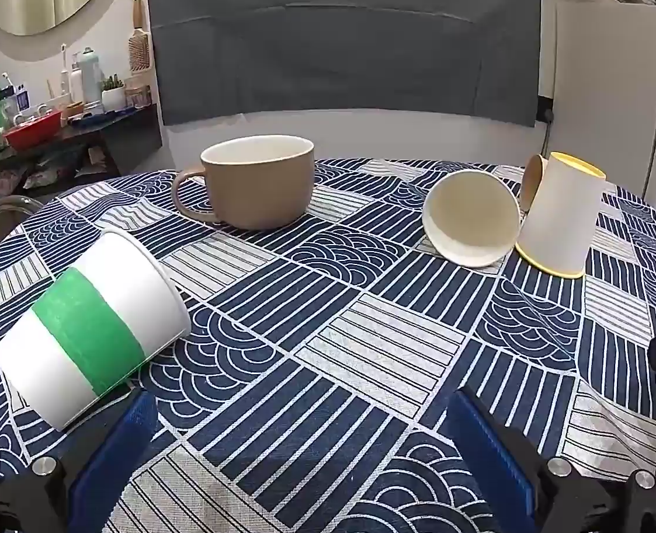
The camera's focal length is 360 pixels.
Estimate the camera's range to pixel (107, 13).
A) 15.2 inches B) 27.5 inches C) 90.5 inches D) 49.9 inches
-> B)
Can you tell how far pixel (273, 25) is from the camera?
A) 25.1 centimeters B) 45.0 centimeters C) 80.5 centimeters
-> C)
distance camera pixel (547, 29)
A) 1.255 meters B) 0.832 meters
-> B)
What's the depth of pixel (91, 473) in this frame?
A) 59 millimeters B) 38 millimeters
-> A)
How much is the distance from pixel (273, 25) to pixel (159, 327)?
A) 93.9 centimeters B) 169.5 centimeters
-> A)
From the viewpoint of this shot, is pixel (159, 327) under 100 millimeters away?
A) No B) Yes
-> A)
